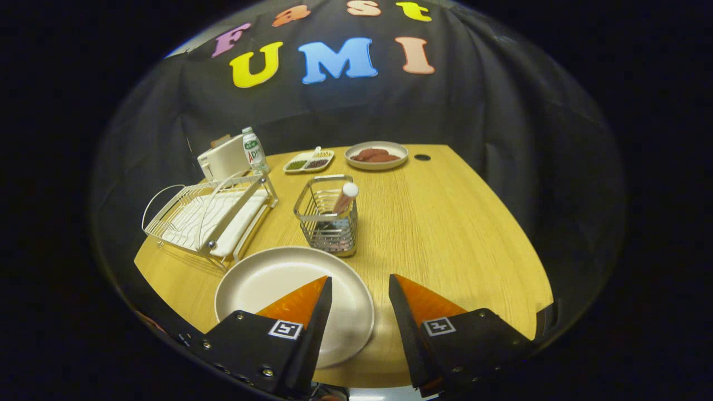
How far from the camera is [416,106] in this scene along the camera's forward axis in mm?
715

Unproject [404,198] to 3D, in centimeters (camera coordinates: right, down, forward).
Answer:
(9.2, -2.3, 38.9)

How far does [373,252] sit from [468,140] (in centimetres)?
88.9

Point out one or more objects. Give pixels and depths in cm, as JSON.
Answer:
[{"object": "bowl", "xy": [376, 155], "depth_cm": 56.2}, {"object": "dish rack", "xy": [209, 214], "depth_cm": 39.2}, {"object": "divided dish", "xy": [308, 161], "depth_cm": 57.6}, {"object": "bottle", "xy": [254, 149], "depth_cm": 48.9}, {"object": "plate", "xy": [267, 284], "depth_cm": 21.9}]

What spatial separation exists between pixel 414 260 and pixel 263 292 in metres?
0.229

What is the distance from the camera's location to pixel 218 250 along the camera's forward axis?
0.835 feet

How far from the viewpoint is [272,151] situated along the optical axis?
807 millimetres

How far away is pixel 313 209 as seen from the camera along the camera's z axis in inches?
11.52

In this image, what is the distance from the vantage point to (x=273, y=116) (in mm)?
684

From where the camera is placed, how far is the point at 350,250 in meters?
0.268

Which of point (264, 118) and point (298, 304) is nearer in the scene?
point (298, 304)

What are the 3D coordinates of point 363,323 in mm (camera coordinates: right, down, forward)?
(2, 153, 170)

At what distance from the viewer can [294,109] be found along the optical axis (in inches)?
26.91

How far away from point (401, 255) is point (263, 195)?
343mm

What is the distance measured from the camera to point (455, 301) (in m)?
0.185

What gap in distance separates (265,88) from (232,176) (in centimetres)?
52.1

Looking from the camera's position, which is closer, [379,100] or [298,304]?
[298,304]

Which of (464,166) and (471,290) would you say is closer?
(471,290)
